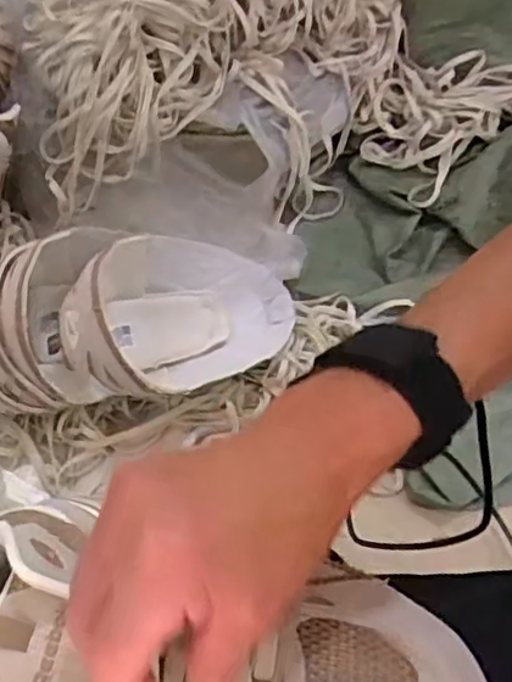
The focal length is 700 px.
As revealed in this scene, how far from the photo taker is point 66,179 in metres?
0.74

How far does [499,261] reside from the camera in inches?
11.74

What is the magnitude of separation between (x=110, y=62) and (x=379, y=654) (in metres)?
0.59

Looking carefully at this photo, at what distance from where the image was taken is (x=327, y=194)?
91.9cm

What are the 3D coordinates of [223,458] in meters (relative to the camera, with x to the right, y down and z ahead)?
(-0.012, 0.039, 0.229)

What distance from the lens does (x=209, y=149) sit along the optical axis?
81.0 centimetres

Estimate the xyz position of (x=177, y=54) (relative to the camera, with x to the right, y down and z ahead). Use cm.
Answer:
(-8.4, -29.2, 71.5)

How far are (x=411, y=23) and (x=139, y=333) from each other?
0.52 metres

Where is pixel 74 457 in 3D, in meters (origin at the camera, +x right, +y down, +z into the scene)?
(-0.190, 0.122, 0.700)

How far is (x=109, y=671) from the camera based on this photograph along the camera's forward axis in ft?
0.67

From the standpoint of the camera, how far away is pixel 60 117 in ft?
2.31

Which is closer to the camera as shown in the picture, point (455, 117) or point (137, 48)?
point (137, 48)

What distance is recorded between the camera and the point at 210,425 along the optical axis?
70.6 centimetres

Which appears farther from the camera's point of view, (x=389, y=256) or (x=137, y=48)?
(x=389, y=256)

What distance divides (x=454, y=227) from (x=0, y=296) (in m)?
0.54

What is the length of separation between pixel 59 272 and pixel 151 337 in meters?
0.12

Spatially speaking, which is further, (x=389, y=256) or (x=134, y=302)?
(x=389, y=256)

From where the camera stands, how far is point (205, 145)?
0.80m

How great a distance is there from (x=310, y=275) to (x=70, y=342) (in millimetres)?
332

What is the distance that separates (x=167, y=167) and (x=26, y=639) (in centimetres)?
59.8

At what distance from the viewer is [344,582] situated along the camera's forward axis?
31.5 cm
